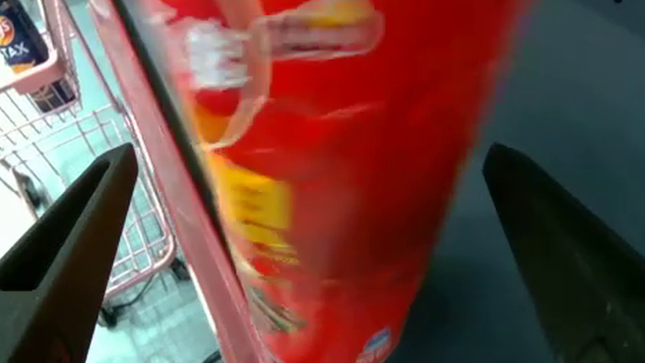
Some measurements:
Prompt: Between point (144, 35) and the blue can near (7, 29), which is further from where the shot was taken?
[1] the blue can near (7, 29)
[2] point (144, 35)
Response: 1

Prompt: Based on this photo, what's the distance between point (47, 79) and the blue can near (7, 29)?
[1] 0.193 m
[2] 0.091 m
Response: 2

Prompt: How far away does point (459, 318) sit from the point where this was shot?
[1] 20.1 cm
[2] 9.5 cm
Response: 1

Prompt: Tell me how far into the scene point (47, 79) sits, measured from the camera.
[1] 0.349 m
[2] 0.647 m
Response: 2

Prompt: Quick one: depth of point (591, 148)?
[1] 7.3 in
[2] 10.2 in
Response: 2

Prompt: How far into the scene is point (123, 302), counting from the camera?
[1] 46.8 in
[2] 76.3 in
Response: 1

